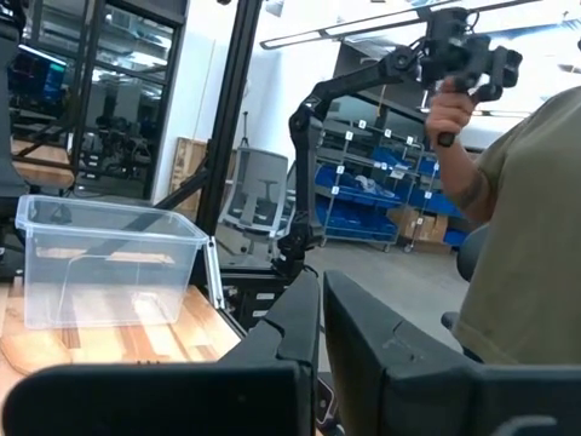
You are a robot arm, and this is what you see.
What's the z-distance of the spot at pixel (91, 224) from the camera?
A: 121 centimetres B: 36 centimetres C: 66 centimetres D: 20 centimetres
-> C: 66 centimetres
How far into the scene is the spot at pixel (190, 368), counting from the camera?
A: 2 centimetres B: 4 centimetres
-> B: 4 centimetres
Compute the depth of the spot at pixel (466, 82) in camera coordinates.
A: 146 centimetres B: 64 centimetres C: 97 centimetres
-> B: 64 centimetres
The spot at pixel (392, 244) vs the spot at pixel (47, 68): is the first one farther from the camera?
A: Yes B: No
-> A: Yes
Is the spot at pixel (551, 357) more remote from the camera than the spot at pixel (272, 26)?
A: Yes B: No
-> B: No
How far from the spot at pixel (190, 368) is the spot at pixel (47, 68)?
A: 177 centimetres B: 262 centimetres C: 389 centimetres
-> C: 389 centimetres
